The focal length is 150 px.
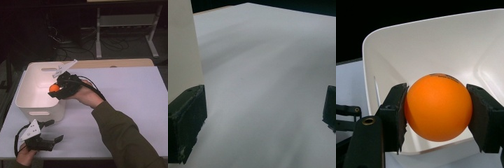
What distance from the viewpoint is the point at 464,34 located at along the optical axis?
0.27m

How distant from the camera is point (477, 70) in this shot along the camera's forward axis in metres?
0.34

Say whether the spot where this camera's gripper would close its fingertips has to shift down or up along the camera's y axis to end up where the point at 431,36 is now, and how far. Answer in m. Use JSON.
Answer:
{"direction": "up", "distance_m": 0.087}

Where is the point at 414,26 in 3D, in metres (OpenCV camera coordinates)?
(-0.008, -0.087, 0.231)

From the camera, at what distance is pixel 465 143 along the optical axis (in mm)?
126

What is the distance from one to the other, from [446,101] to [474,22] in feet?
0.77

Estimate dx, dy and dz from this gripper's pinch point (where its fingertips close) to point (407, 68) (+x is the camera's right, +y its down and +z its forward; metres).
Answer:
(-0.034, -0.037, 0.180)

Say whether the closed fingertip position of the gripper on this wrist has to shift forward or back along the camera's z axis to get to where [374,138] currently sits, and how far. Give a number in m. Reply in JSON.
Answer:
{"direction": "back", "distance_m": 0.063}

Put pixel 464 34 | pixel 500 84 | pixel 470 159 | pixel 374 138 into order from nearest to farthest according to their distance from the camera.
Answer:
pixel 374 138 < pixel 470 159 < pixel 464 34 < pixel 500 84

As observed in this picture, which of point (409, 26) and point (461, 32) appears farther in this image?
point (461, 32)

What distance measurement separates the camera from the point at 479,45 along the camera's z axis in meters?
0.30

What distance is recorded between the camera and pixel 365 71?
0.17 m

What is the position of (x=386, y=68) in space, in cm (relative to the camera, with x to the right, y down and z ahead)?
(-5.8, -2.8, 26.7)

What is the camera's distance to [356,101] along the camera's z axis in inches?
12.46

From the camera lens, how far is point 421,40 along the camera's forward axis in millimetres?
256

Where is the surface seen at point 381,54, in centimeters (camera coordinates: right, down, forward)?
(-6.1, -4.8, 24.5)

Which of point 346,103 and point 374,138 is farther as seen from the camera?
point 346,103

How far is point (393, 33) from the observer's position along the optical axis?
0.23 meters

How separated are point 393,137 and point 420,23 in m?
0.20

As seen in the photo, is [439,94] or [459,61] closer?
[439,94]

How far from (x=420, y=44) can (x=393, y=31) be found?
5.6cm

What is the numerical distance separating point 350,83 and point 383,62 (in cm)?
13.3

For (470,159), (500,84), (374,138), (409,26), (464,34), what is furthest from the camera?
(500,84)

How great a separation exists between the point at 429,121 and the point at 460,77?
291 millimetres

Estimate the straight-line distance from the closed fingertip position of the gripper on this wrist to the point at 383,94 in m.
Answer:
0.15

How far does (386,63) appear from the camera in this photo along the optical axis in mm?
262

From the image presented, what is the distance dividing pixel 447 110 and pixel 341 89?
324 mm
